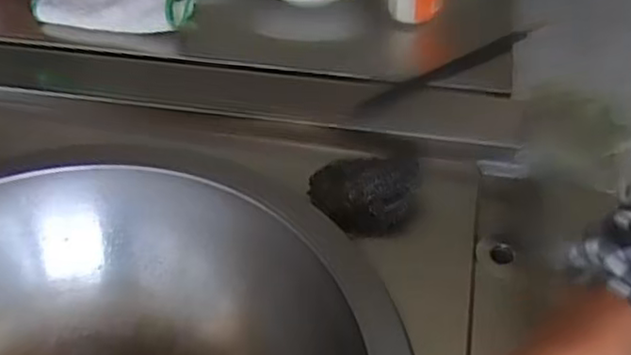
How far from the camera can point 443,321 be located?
30.59 inches

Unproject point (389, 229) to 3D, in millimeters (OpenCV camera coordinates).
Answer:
(78, 54, 689)

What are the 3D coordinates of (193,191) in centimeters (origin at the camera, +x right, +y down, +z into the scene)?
(-12.0, 1.5, 68.5)

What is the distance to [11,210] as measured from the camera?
68.8cm

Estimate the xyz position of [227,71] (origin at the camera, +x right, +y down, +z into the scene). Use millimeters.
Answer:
(-99, -122, 785)

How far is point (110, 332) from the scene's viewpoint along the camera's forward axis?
71.6cm

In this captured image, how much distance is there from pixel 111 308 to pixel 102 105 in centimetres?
24.1

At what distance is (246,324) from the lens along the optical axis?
27.65 inches

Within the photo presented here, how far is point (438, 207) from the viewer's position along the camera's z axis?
78.0 centimetres

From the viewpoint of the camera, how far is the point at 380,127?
0.740 m

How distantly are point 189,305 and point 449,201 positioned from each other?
1.034ft

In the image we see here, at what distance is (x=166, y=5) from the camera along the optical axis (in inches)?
31.86

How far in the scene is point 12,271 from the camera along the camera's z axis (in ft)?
2.273

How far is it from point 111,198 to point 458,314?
408 millimetres

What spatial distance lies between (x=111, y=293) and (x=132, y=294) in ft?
0.068

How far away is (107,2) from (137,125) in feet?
0.490

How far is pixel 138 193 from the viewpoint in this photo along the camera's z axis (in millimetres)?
700

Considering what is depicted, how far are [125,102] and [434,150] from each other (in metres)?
0.364
